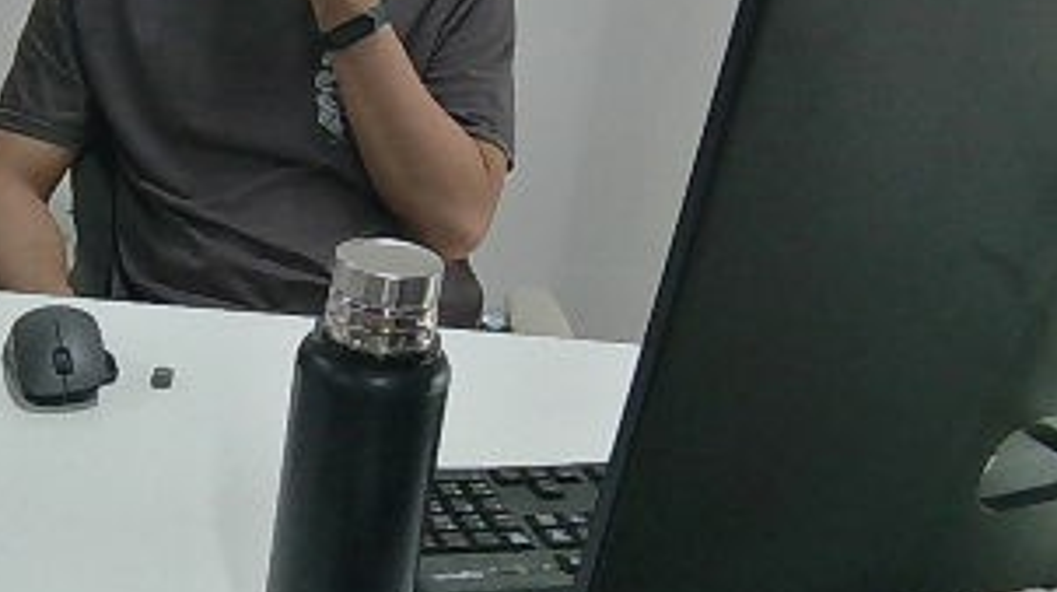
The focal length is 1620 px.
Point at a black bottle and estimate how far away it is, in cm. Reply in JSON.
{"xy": [372, 369], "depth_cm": 70.5}
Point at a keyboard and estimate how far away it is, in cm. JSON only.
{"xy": [505, 527], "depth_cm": 92.3}
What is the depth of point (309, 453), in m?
0.723
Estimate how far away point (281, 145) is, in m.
1.513
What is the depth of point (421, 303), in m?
0.705
